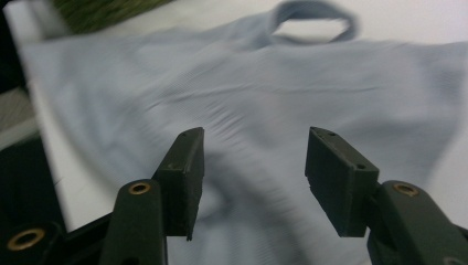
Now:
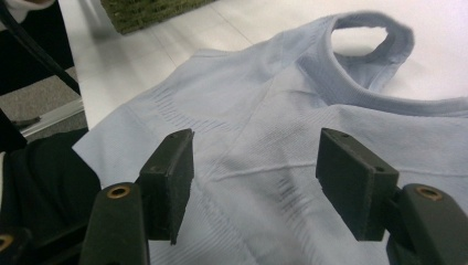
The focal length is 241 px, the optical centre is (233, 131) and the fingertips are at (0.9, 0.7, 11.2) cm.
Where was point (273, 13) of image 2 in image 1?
[224, 11]
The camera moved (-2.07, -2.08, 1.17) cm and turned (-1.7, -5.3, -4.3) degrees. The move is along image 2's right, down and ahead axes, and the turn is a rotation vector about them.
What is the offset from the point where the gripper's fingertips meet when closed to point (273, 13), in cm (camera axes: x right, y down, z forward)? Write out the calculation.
Same point in image 1: (224, 11)
Lens distortion: small
Without the rotation = (224, 11) rotated by (1.7, 5.3, 4.3) degrees = (256, 2)
Disparity in x = 256 - 273 = -17 px
Pixels from centre = 256 - 233 = 23 px
Depth = (focal length * move right - pixels from centre * move ahead) / disparity = (241 * (-2.07) - 23 * 1.17) / (-17) = (-498.87 - 26.91) / (-17) = -525.78 / (-17) = 30.9 cm
Right of the camera: about 5.1 cm
Down from the camera: about -15.3 cm
Offset = (right, down, depth) - fingertips = (5.1, -15.3, 30.9) - (0.9, 0.7, 11.2) = (4.2, -16.0, 19.7) cm
Between the fingers? no
